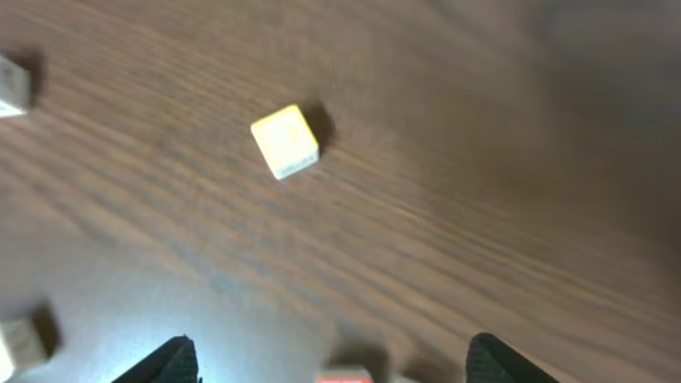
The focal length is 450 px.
- Can you tell how far the surface at (x=546, y=233) is from the camera? Round it.
- 0.28 meters
- What's the distance to the surface at (x=560, y=131) from the camera position? Round it.
- 0.29 meters
- The surface at (x=63, y=30) — depth? Round it.
- 0.29 meters
- Depth of the surface at (x=26, y=267) from the viewer? Round it.
- 0.27 meters
- does the surface at (x=476, y=307) sit further than 0.36 meters away from the lens
- no
